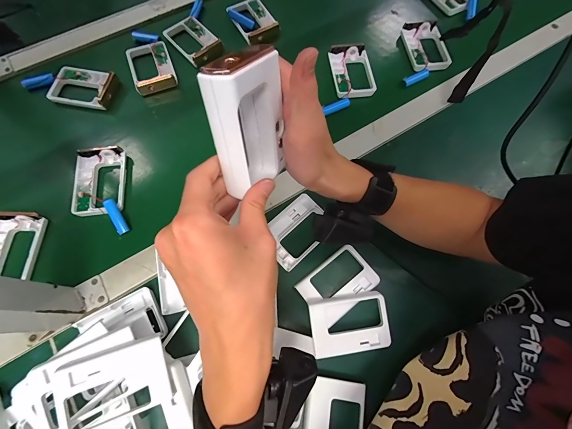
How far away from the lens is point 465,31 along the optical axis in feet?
1.30

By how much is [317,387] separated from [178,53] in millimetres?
566

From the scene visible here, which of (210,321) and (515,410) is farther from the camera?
(515,410)

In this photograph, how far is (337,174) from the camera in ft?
0.80

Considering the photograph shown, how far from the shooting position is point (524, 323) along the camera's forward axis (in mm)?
231

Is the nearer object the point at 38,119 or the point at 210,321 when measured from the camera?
the point at 210,321

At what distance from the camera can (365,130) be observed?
18.15 inches

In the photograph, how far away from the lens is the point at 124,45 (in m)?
0.51

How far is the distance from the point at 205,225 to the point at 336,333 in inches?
9.75

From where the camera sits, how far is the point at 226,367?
179 millimetres

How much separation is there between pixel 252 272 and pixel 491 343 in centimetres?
22.1

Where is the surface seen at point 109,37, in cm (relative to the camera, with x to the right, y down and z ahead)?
(-32.4, -32.5, 52.6)

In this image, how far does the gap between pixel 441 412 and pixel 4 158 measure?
2.166ft

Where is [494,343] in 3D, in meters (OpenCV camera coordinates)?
(0.177, 0.109, 0.243)

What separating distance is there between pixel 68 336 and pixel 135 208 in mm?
178

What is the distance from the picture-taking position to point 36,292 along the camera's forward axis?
302 millimetres

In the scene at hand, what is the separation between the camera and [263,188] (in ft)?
0.69

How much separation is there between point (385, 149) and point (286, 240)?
23.2 cm

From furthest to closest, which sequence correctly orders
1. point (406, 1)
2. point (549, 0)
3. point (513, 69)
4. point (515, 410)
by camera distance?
point (549, 0)
point (406, 1)
point (513, 69)
point (515, 410)

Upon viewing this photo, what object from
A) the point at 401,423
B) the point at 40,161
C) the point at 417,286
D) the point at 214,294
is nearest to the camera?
the point at 214,294

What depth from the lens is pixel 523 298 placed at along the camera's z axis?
0.27 m

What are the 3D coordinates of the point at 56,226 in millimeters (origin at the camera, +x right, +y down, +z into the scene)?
(-322, 17, 402)

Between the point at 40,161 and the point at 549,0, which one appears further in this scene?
the point at 549,0
